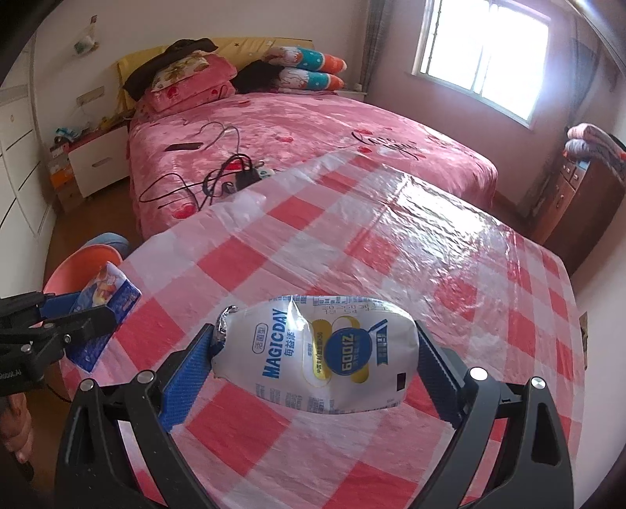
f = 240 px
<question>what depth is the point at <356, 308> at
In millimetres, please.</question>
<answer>~108 mm.</answer>
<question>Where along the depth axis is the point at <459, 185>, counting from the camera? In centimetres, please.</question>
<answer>~74.2 cm.</answer>
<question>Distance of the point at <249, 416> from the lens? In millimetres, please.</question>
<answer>~139 mm.</answer>
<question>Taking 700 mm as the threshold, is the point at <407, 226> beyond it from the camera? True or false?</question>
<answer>False.</answer>
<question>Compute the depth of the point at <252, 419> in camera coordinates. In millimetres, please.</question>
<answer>~137 mm.</answer>
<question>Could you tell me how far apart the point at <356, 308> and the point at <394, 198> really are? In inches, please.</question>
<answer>~11.8 in.</answer>
